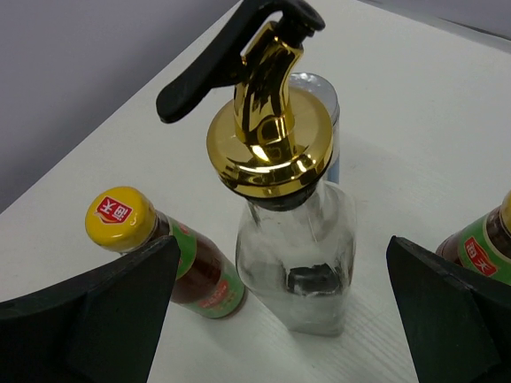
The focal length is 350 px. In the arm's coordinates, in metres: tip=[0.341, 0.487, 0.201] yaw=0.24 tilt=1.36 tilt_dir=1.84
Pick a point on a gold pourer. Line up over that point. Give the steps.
Gold pourer: pixel (270, 136)
Spot straight below the gripper: (280, 243)
Error right in the picture ~ 0.008 m, after correcting for the viewing angle (in raw pixels, the point is left of the landing spot)
Error up in the picture ~ 0.000 m
Picture right, in the arm's axes = (cos(yaw), sin(yaw)) = (cos(0.24), sin(0.24)) = (0.971, 0.238)
Picture up, in the arm's axes = (-sin(yaw), cos(yaw)) = (-0.238, 0.971)
Move = error right * picture right + error up * picture up = 0.008 * (0.971, 0.238) + 0.000 * (-0.238, 0.971) = (0.008, 0.002) m
Goal = tip + move = (0.341, 0.487) + (0.008, 0.002) = (0.349, 0.489) m
Length of the move = sqrt(0.008**2 + 0.002**2) = 0.008 m
Lined up before moving (within 0.02 m)? 0.008 < 0.02, so yes
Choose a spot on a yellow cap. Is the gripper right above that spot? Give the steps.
Yellow cap: pixel (120, 216)
Spot straight below the gripper: (280, 243)
Error right in the picture ~ -0.078 m
Error up in the picture ~ 0.018 m
Picture right, in the arm's axes = (cos(yaw), sin(yaw)) = (cos(0.24), sin(0.24)) = (0.971, 0.238)
Picture up, in the arm's axes = (-sin(yaw), cos(yaw)) = (-0.238, 0.971)
Move = error right * picture right + error up * picture up = -0.078 * (0.971, 0.238) + 0.018 * (-0.238, 0.971) = (-0.080, -0.001) m
Goal = tip + move = (0.341, 0.487) + (-0.080, -0.001) = (0.261, 0.486) m
Length of the move = sqrt((-0.080)**2 + (-0.001)**2) = 0.080 m
Lined up (within 0.02 m)? 0.080 >= 0.02, so no
